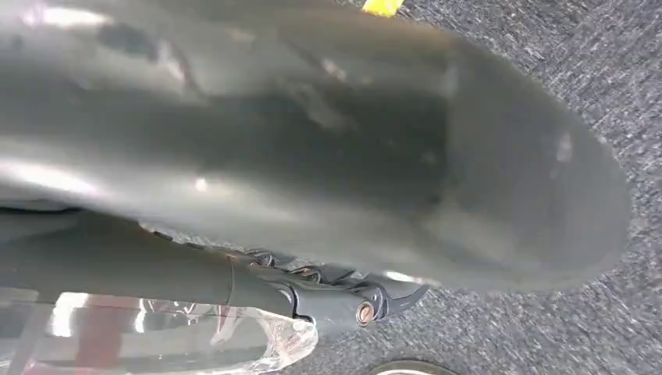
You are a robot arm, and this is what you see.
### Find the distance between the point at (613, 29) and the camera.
Around 48.2 cm.

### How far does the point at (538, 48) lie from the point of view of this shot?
Around 52.2 cm.

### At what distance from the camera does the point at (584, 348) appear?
Around 55.6 cm.

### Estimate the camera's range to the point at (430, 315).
Around 65.3 cm.

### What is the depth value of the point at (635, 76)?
Around 47.9 cm.

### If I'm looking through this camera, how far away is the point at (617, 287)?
Around 52.5 cm.

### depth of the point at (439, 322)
Around 64.7 cm.

